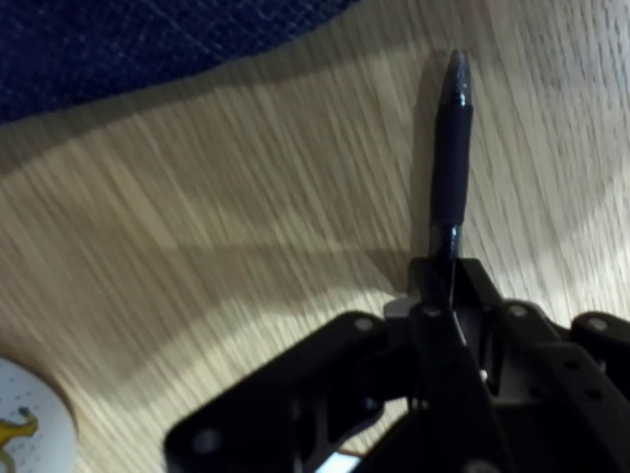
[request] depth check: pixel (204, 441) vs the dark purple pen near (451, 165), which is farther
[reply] the dark purple pen near (451, 165)
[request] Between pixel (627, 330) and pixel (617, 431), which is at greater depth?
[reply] pixel (627, 330)
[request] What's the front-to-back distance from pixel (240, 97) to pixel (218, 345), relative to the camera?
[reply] about 3.0 centimeters
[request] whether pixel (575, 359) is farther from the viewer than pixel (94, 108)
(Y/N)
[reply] N
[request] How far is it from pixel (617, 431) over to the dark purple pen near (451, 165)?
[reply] about 9.5 centimeters
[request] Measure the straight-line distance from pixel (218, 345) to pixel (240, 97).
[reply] about 8.8 centimeters
